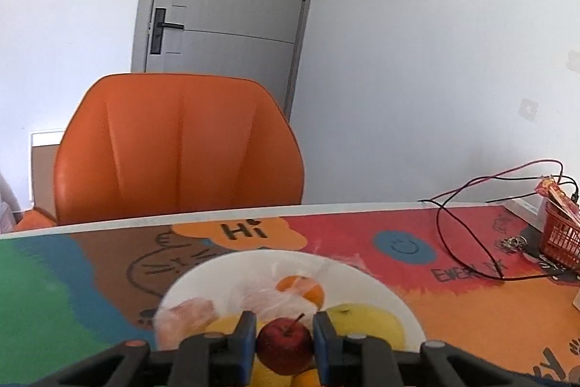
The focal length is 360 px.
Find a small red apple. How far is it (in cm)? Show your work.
Location: (283, 343)
Edges: (280, 317), (288, 375)
Span in pixels = √((288 - 280)² + (375 - 317)²) = 59 px
True span ≈ 2.2 cm
Depth = focal length × true span / span in pixels = 360 × 2.2 / 59 = 13.4 cm
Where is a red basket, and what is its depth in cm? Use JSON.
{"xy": [567, 245], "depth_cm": 51.6}
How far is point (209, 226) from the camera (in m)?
0.446
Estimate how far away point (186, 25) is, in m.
1.482
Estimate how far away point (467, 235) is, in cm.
55.4
